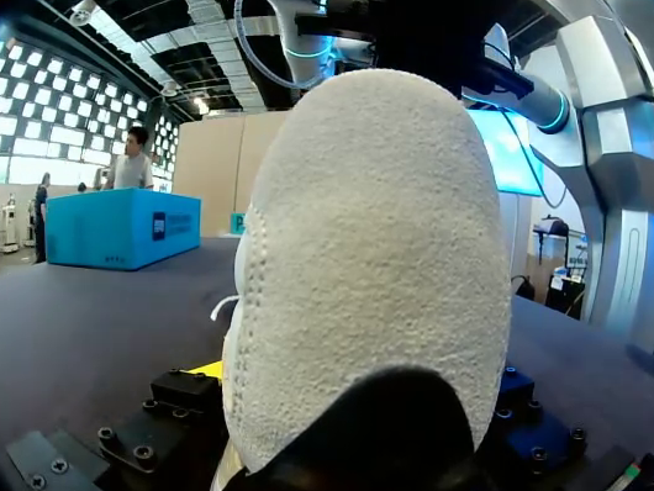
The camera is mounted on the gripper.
Query: distance camera the spot at pixel (185, 158)
[A] 4.77 m
[B] 9.58 m
[C] 19.22 m
[D] 2.38 m
Result: [D] 2.38 m
Query: how far is it the spot at pixel (291, 375) to the spot at pixel (195, 104)
[A] 11.97 m
[B] 7.01 m
Result: [B] 7.01 m
Query: Measure how far the spot at pixel (533, 297) and the spot at pixel (158, 179) are from each other.
[A] 3.48 m
[B] 7.03 m
Result: [B] 7.03 m
Query: Quick one: the spot at pixel (144, 195) or the spot at pixel (158, 179), which is farther out from the camera?
[A] the spot at pixel (158, 179)
[B] the spot at pixel (144, 195)
Result: [A] the spot at pixel (158, 179)
Query: Which is farther out, the spot at pixel (227, 217) or the spot at pixel (195, 104)?
[A] the spot at pixel (195, 104)
[B] the spot at pixel (227, 217)
Result: [A] the spot at pixel (195, 104)
Query: What's the depth of the spot at pixel (533, 297) in this frame?
[A] 0.97 m
[B] 4.19 m
[C] 2.01 m
Result: [C] 2.01 m
